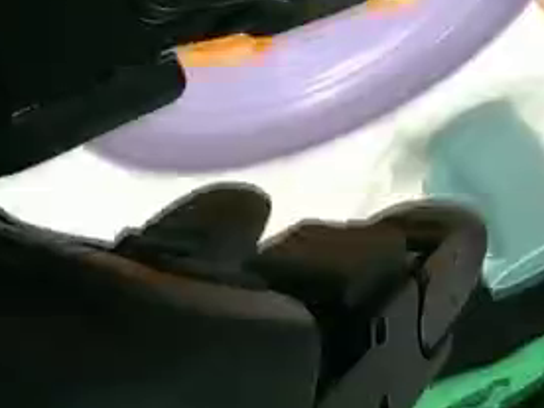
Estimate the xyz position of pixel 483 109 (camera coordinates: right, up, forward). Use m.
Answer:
(0.130, 0.058, 0.464)

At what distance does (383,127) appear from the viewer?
1.410 ft

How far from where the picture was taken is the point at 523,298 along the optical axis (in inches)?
35.67

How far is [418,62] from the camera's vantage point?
0.34m

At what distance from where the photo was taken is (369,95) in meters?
0.34

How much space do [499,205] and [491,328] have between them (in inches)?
18.70

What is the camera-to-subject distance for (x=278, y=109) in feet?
1.10

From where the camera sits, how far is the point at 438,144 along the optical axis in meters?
0.47

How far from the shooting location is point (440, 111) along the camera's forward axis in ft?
1.46

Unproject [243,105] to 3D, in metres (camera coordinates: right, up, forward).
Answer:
(-0.012, 0.042, 0.323)

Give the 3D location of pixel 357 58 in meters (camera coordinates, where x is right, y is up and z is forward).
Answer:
(0.037, 0.064, 0.331)

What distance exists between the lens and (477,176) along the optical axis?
17.87 inches

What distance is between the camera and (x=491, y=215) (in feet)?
1.46
